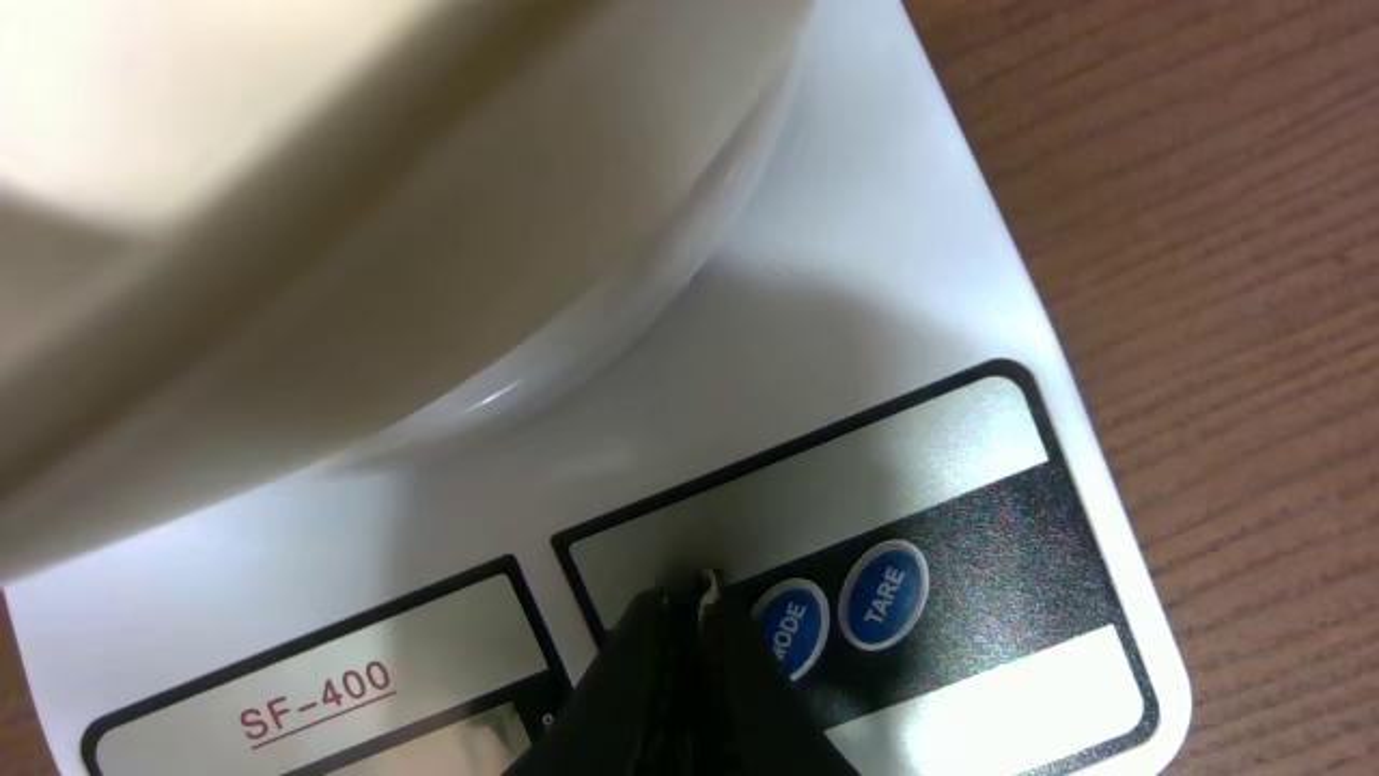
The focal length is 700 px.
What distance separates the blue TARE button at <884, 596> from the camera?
94 mm

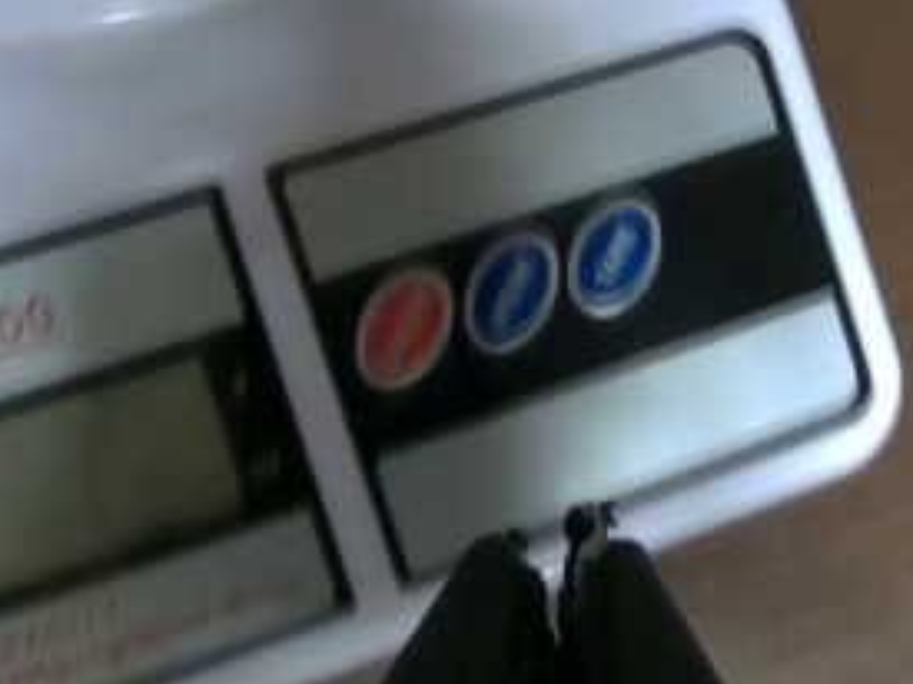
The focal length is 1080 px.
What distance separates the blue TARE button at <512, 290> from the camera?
140 mm

